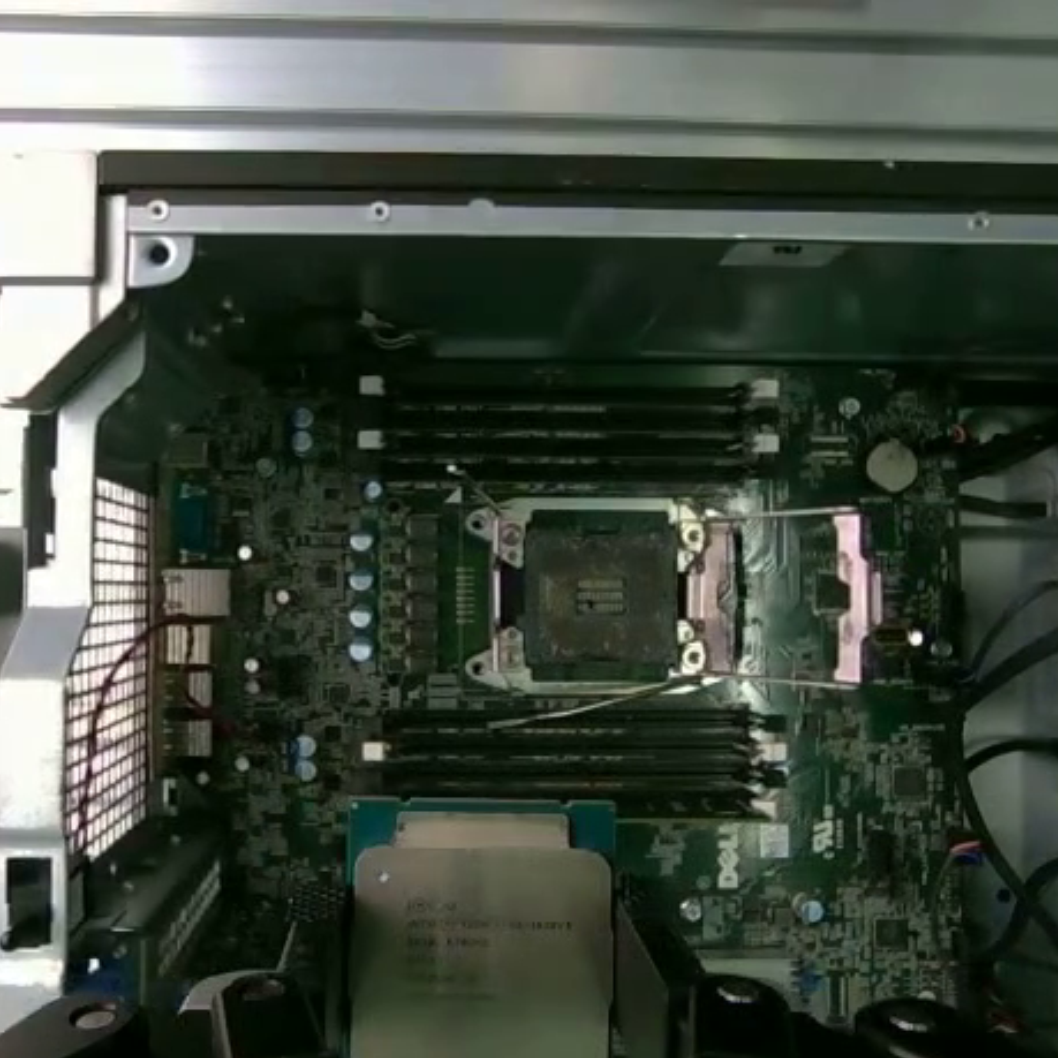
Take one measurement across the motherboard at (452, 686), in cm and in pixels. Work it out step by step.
Real size ≈ 29.7 cm
Opposite edges: (167, 681), (944, 697)
Size in pixels = √((944 − 167)² + (697 − 681)²) = 777 px
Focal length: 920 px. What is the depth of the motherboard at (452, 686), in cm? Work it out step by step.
Depth = focal length × real size / size in pixels = 920 × 29.7 / 777 = 35.2 cm
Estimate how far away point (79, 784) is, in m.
0.24
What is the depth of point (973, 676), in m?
0.33
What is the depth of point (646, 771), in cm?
34.8
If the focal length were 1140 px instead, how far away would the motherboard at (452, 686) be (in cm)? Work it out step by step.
Depth = focal length × real size / size in pixels = 1140 × 29.7 / 777 = 43.6 cm
